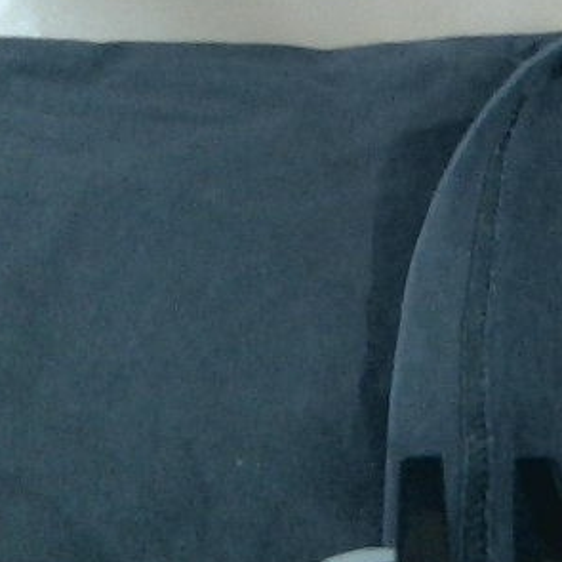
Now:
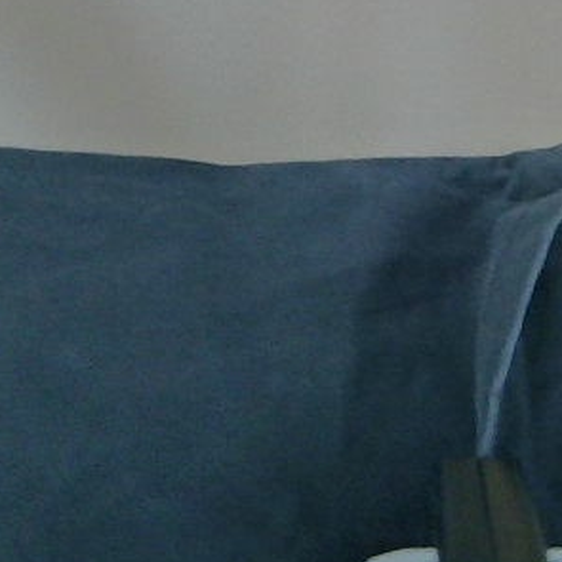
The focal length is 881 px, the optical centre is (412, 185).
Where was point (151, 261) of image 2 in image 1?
[270, 124]
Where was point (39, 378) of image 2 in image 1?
[187, 215]
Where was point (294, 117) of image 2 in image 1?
[381, 6]
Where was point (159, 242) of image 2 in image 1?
[275, 109]
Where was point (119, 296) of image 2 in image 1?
[246, 151]
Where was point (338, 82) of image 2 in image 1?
out of view
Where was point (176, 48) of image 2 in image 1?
out of view
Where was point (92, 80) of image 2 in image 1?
out of view
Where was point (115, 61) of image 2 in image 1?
out of view
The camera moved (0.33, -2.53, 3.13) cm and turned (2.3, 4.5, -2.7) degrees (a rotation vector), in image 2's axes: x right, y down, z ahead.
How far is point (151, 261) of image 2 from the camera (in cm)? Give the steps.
In image 1: (270, 124)
Lens distortion: small
With the camera's turn undone = (270, 124) rotated by (-2.3, -4.5, 2.7) degrees = (201, 150)
Shift in y = 150 - 261 = -111 px
Pixels from centre = 150 - 185 = -35 px
Depth = (focal length · move down - pixels from centre · move ahead) / shift = (881 · (-2.53) - (-35) · 3.13) / (-111) = (-2228.93 - (-109.55)) / (-111) = -2119.38 / (-111) = 19.1 cm
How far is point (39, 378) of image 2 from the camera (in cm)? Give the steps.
In image 1: (187, 215)
Lens distortion: small
With the camera's turn undone = (187, 215) rotated by (-2.3, -4.5, 2.7) degrees = (109, 239)
Shift in y = 239 - 378 = -139 px
Pixels from centre = 239 - 185 = 54 px
Depth = (focal length · move down - pixels from centre · move ahead) / shift = (881 · (-2.53) - 54 · 3.13) / (-139) = (-2228.93 - 169.02) / (-139) = -2397.95 / (-139) = 17.3 cm
